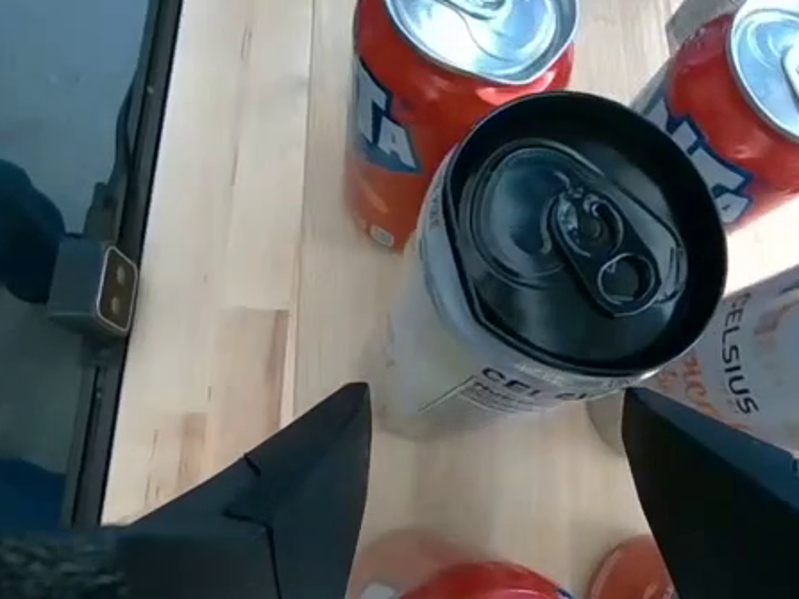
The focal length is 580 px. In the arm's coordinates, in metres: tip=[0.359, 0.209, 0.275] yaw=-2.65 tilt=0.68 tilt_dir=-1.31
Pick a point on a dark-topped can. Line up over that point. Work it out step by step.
Dark-topped can: at (563, 281)
Spot straight below the gripper: (422, 448)
Error right in the image ≈ 0.005 m
Error up in the image ≈ 0.019 m
Image right, in the arm's axes = (cos(yaw), sin(yaw)) = (cos(-2.65), sin(-2.65)) = (-0.882, -0.472)
Image up, in the arm's axes = (-sin(yaw), cos(yaw)) = (0.472, -0.882)
Move = error right * image right + error up * image up = 0.005 * (-0.882, -0.472) + 0.019 * (0.472, -0.882) = (0.005, -0.019) m
Target = tip + move = (0.359, 0.209) + (0.005, -0.019) = (0.364, 0.190) m
Length of the move = sqrt(0.005^2 + (-0.019)^2) = 0.01965 m
Already lined up (within 0.02 m)? 0.01965 < 0.02, so yes
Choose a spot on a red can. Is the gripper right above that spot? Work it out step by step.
Red can: at (762, 95)
Spot straight below the gripper: (422, 448)
Error right in the image ≈ 0.084 m
Error up in the image ≈ 0.095 m
Image right, in the arm's axes = (cos(yaw), sin(yaw)) = (cos(-2.65), sin(-2.65)) = (-0.882, -0.472)
Image up, in the arm's axes = (-sin(yaw), cos(yaw)) = (0.472, -0.882)
Move = error right * image right + error up * image up = 0.084 * (-0.882, -0.472) + 0.095 * (0.472, -0.882) = (-0.029, -0.123) m
Target = tip + move = (0.359, 0.209) + (-0.029, -0.123) = (0.330, 0.086) m
Length of the move = sqrt((-0.029)^2 + (-0.123)^2) = 0.126 m
Lined up (within 0.02 m)? 0.126 >= 0.02, so no
